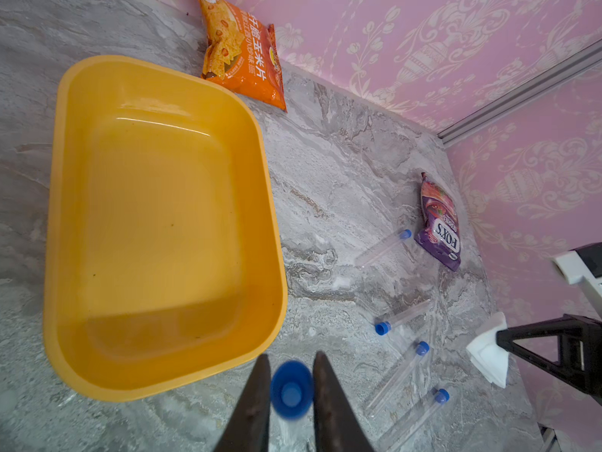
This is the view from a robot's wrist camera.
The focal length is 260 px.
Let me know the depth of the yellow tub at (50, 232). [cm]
15 centimeters.
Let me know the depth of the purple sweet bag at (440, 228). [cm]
51 centimeters.
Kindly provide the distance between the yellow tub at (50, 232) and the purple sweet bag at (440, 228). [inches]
22 inches.
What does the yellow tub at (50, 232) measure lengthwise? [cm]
24 centimeters.
